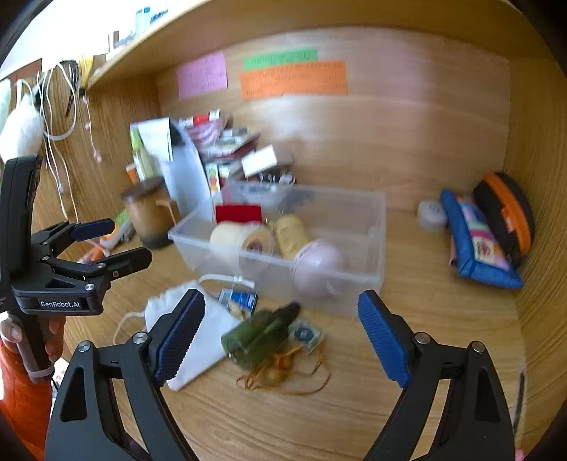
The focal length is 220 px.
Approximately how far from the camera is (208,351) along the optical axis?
0.184 metres

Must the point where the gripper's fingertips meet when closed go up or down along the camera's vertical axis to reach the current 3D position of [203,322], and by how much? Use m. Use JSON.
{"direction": "down", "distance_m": 0.049}

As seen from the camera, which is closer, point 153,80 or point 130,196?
point 130,196

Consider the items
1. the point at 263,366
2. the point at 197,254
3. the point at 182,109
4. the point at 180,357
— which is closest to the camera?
the point at 180,357

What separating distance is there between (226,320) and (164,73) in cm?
57.5

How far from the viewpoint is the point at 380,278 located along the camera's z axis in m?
0.166

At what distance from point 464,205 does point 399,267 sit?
0.510ft

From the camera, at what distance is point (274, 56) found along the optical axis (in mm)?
301

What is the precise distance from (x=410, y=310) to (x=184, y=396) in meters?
0.264

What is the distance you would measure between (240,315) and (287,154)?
1.003 feet

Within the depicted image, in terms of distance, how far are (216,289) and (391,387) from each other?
0.238 meters

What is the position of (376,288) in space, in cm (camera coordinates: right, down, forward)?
(8.2, 4.4, 17.0)

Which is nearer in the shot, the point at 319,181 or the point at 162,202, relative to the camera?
the point at 162,202

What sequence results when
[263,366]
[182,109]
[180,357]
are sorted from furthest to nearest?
[182,109] > [263,366] > [180,357]

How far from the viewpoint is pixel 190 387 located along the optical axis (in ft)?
0.554

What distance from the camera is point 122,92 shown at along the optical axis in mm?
329

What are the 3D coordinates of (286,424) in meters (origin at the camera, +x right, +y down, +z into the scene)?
(0.005, 0.163, 0.138)

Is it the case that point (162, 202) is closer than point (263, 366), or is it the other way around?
point (263, 366)

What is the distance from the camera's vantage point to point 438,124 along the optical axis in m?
0.262

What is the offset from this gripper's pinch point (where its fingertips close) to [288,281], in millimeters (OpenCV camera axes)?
(8, 9, 89)

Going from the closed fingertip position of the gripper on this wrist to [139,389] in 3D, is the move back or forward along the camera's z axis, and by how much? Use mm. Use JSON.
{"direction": "back", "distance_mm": 87}

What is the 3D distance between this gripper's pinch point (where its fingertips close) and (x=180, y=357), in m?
0.072

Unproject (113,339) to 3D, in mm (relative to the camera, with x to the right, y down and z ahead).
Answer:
(-226, 141, 208)

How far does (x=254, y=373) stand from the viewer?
0.556 ft

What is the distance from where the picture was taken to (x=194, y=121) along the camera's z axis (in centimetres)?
36.9

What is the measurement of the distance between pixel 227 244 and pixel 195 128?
0.889 feet

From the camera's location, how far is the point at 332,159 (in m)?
0.388
